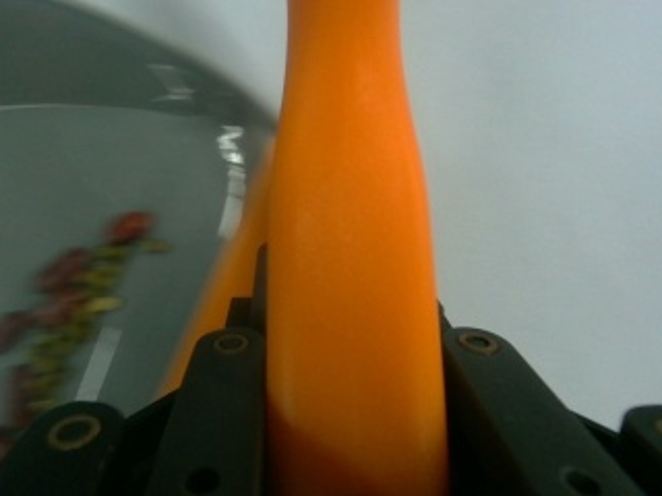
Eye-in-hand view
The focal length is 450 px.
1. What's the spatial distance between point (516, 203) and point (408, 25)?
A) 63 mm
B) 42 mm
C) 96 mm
A)
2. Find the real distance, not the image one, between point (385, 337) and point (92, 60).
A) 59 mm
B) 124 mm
B)
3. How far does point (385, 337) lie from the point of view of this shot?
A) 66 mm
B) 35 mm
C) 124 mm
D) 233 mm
A)
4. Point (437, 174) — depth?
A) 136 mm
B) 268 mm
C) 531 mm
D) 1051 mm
A)
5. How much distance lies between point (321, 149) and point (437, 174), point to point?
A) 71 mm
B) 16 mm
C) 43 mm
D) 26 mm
A)
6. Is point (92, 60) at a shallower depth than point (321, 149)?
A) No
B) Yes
A)
